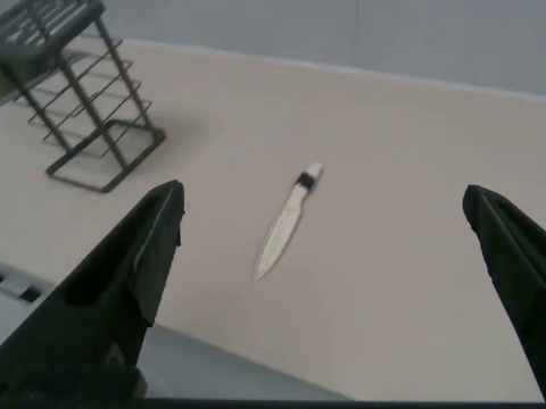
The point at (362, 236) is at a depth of 45.2 centimetres.
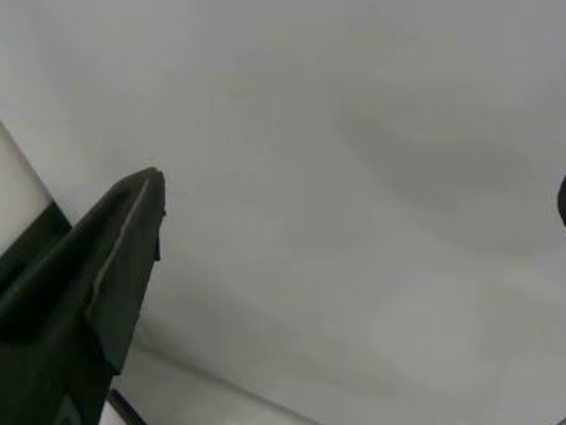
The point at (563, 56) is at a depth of 16.3 centimetres.
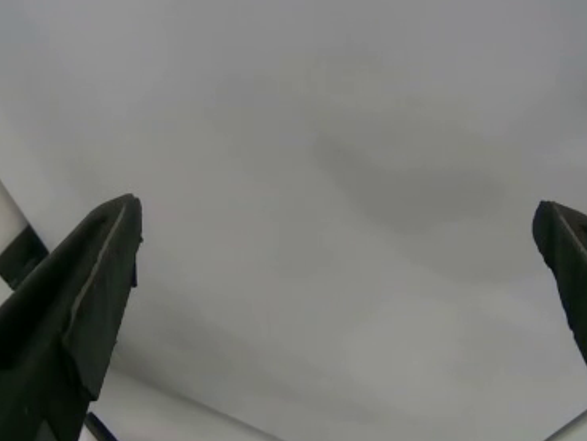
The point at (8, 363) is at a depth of 7.9 centimetres.
